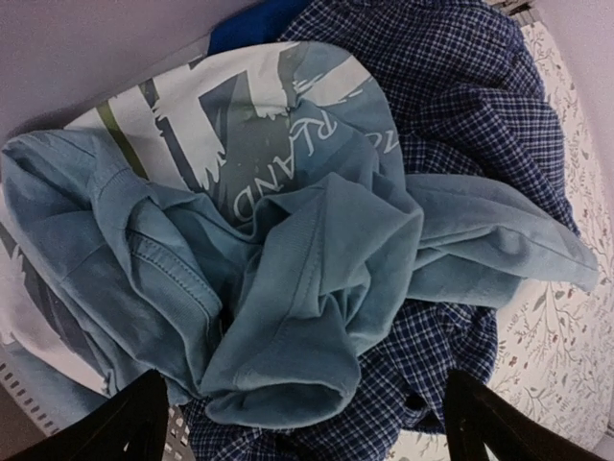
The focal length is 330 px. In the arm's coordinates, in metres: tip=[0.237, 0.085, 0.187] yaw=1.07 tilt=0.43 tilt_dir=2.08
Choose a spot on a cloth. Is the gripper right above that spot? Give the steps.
Cloth: pixel (425, 48)
Where the gripper would land: (281, 337)
Error right in the picture ~ 0.095 m
Error up in the picture ~ 0.155 m
Picture right, in the arm's axes = (cos(yaw), sin(yaw)) = (cos(1.07), sin(1.07)) = (0.480, 0.877)
Picture up, in the arm's axes = (-sin(yaw), cos(yaw)) = (-0.877, 0.480)
Move = error right * picture right + error up * picture up = 0.095 * (0.480, 0.877) + 0.155 * (-0.877, 0.480) = (-0.090, 0.158) m
Target = tip + move = (0.237, 0.085) + (-0.090, 0.158) = (0.147, 0.243) m
Length of the move = sqrt((-0.090)**2 + 0.158**2) = 0.182 m
Lined up (within 0.02 m)? 0.182 >= 0.02, so no
